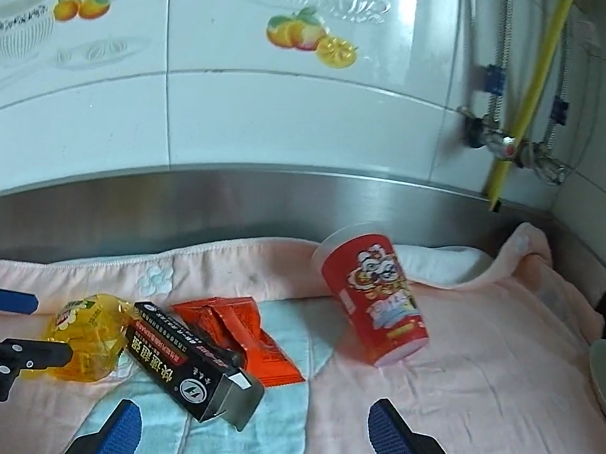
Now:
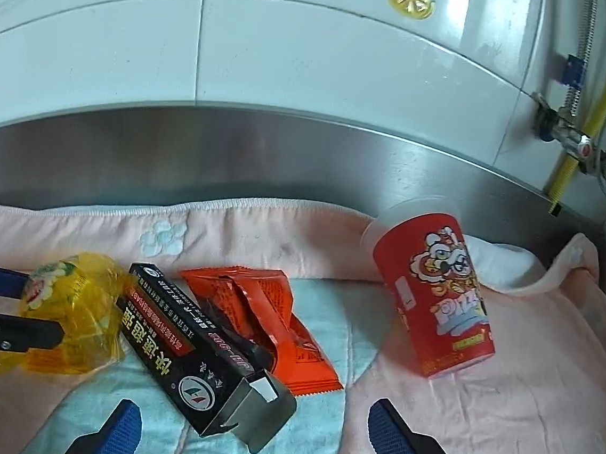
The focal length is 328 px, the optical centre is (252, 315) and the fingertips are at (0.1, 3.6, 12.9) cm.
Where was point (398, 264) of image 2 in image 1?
[340, 279]
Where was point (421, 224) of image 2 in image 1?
[355, 245]
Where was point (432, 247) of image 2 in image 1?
[363, 262]
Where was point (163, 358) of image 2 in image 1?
[167, 369]
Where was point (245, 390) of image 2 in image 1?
[227, 384]
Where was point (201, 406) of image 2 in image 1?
[197, 400]
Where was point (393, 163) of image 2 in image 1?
[339, 196]
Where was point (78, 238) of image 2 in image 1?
[87, 285]
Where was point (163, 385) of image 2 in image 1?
[168, 389]
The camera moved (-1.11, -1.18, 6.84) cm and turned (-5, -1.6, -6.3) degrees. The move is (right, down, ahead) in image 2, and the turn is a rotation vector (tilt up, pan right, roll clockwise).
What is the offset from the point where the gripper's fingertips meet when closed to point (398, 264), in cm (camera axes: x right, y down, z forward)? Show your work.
Match in image 1: (340, 279)
Lens distortion: too large to triangulate
Estimated depth ≈ 20.8 cm
Right of the camera ≈ 10.1 cm
Down from the camera ≈ -3.5 cm
From the fingertips = (right, down, depth) - fingertips = (10.1, -3.5, 20.8) - (0.1, 3.6, 12.9) = (10.0, -7.1, 7.9) cm
Between the fingers? no
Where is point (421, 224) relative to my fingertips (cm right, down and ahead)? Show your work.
Match in image 1: (355, 245)
Lens distortion: too large to triangulate
Estimated depth ≈ 19.6 cm
Right of the camera ≈ 11.5 cm
Down from the camera ≈ -6.2 cm
From the fingertips = (right, down, depth) - fingertips = (11.5, -6.2, 19.6) - (0.1, 3.6, 12.9) = (11.4, -9.8, 6.7) cm
Between the fingers? no
